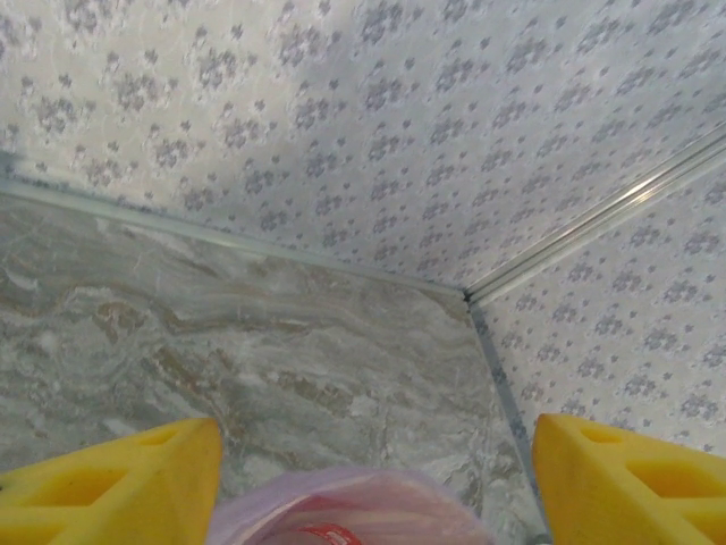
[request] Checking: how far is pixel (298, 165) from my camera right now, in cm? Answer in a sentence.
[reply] From the lens, pixel (298, 165) is about 59.1 centimetres away.
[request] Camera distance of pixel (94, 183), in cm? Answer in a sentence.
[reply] Pixel (94, 183) appears at a camera distance of 54.2 centimetres.
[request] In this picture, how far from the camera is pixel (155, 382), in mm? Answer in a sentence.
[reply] The z-distance from the camera to pixel (155, 382) is 481 millimetres.
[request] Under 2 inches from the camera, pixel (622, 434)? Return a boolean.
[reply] False
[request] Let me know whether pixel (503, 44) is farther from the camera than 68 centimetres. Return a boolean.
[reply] False
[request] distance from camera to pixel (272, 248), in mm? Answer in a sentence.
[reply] The estimated depth of pixel (272, 248) from the camera is 716 millimetres.
